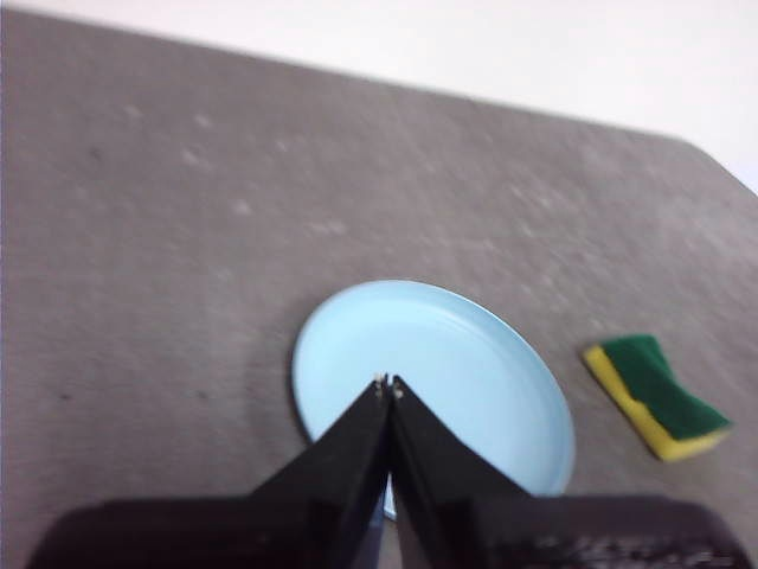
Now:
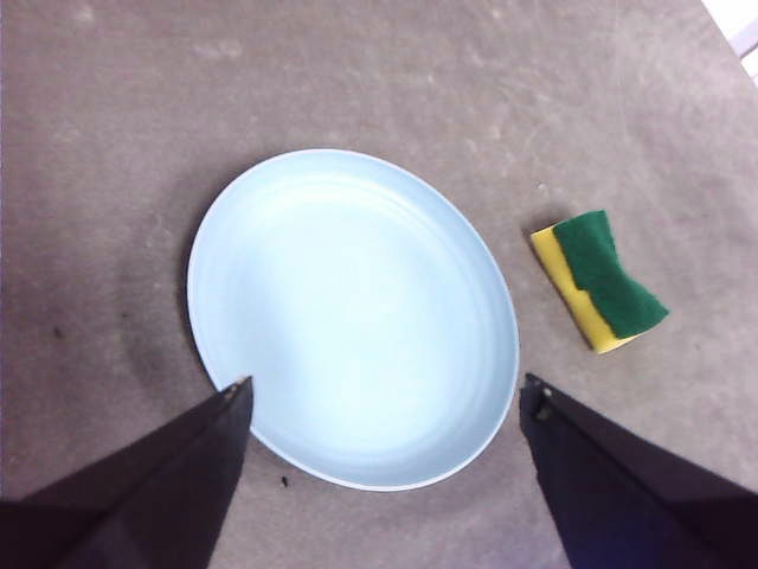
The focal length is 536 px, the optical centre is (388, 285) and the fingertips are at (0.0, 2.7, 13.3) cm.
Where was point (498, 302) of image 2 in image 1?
[552, 404]
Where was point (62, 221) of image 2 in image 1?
[213, 325]
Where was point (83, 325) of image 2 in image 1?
[220, 392]
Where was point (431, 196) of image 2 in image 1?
[488, 316]
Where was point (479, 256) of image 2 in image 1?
[532, 364]
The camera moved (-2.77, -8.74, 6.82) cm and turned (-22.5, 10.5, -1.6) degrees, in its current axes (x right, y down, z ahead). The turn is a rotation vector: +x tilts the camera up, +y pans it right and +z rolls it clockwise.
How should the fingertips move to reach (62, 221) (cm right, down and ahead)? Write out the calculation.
Match in image 1: (213, 325)
Lens distortion: small
Corrected for the turn = (213, 325) rotated by (22.5, -10.5, 1.6) degrees = (83, 95)
Disparity in y = 95 − 221 = -126 px
Pixels from centre = 95 − 285 = -190 px
Depth = (focal length × move down − pixels from centre × move ahead) / disparity = (536 × (-8.74) − (-190) × 6.82) / (-126) = (-4684.64 − (-1295.8)) / (-126) = -3388.84 / (-126) = 26.9 cm
Right of the camera ≈ -16.2 cm
Down from the camera ≈ -3.2 cm
From the fingertips = (right, down, depth) − fingertips = (-16.2, -3.2, 26.9) − (0.0, 2.7, 13.3) = (-16.2, -5.9, 13.6) cm
Between the fingers? no
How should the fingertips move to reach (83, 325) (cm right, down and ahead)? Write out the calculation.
Match in image 1: (220, 392)
Lens distortion: small
Corrected for the turn = (220, 392) rotated by (22.5, -10.5, 1.6) degrees = (103, 172)
Disparity in y = 172 − 325 = -153 px
Pixels from centre = 172 − 285 = -113 px
Depth = (focal length × move down − pixels from centre × move ahead) / disparity = (536 × (-8.74) − (-113) × 6.82) / (-153) = (-4684.64 − (-770.66)) / (-153) = -3913.98 / (-153) = 25.6 cm
Right of the camera ≈ -14.4 cm
Down from the camera ≈ 1.9 cm
From the fingertips = (right, down, depth) − fingertips = (-14.4, 1.9, 25.6) − (0.0, 2.7, 13.3) = (-14.4, -0.8, 12.3) cm
Between the fingers? no
